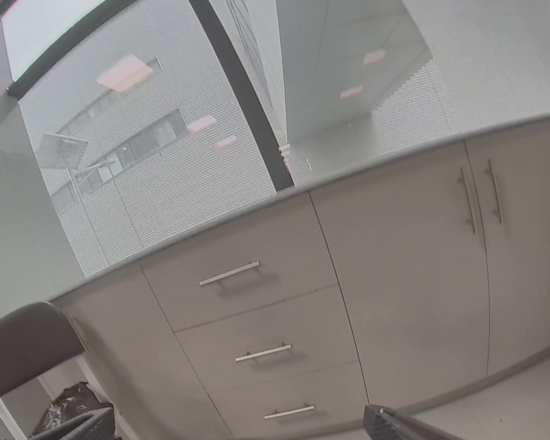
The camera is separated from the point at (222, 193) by 1068 millimetres.
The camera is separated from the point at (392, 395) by 613 millimetres.
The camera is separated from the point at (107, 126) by 1045 millimetres.
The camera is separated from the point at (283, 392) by 630 millimetres.
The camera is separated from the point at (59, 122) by 1055 millimetres.
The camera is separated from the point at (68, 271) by 1123 millimetres.
